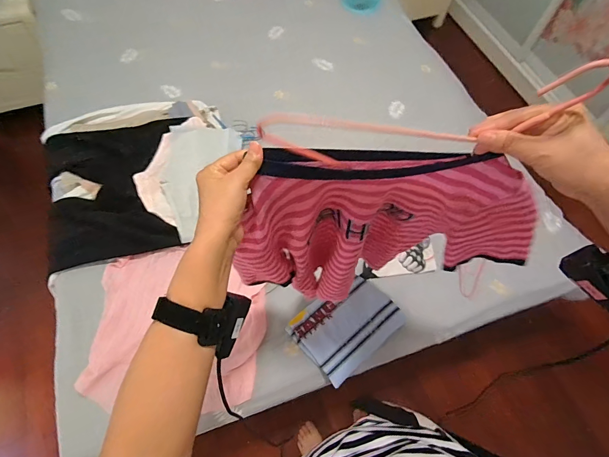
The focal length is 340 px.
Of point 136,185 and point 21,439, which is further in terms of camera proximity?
point 21,439

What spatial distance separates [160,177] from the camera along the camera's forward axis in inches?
39.47

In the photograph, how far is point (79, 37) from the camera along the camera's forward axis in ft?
4.252

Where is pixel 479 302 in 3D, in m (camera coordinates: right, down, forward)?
(0.479, 0.204, 0.913)

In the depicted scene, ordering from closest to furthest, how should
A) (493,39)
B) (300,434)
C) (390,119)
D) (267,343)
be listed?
(267,343), (300,434), (390,119), (493,39)

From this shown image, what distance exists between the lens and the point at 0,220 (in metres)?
1.517

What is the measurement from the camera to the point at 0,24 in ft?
4.458

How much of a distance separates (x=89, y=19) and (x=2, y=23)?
1.133 feet

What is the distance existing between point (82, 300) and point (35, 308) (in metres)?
0.790

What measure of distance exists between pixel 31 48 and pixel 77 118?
620 mm

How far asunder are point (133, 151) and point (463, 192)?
1.004m

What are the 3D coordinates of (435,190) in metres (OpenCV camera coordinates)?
(0.160, -0.045, 0.416)

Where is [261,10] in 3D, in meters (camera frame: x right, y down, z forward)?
(-0.190, -0.947, 1.530)

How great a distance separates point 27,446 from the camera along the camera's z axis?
3.732 ft

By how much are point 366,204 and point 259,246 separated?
0.510 ft

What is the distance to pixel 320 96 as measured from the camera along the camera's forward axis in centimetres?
132.7

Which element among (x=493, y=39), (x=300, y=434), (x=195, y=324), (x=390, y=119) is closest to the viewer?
(x=195, y=324)

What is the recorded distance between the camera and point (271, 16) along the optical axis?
5.062 feet

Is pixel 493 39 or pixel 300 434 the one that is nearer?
pixel 300 434

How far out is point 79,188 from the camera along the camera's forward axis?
3.226 feet

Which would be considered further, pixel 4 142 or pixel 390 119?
pixel 4 142

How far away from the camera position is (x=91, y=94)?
4.113ft

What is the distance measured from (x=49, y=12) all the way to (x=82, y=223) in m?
1.007
